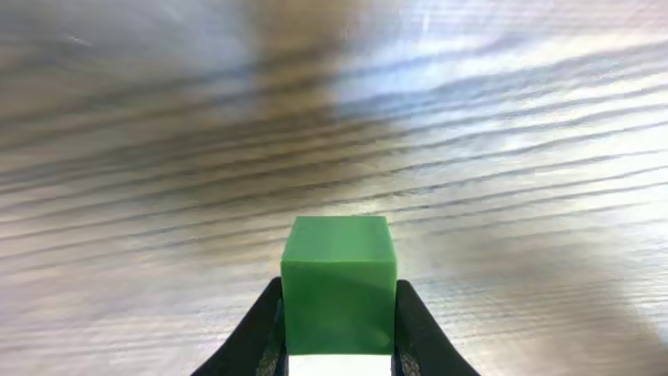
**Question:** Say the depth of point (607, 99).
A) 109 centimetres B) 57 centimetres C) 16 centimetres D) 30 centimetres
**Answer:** C

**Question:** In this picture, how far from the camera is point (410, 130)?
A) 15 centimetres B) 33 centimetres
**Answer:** A

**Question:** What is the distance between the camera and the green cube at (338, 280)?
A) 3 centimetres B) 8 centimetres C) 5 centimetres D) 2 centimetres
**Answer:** B

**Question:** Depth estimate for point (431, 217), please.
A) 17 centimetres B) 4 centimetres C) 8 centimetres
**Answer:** A

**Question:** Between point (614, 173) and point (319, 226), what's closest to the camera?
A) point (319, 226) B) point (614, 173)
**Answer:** A

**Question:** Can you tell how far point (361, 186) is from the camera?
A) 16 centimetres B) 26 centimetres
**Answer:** A

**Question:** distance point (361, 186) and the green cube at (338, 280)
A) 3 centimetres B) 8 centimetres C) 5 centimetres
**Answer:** B

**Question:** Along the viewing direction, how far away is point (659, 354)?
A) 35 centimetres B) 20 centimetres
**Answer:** B

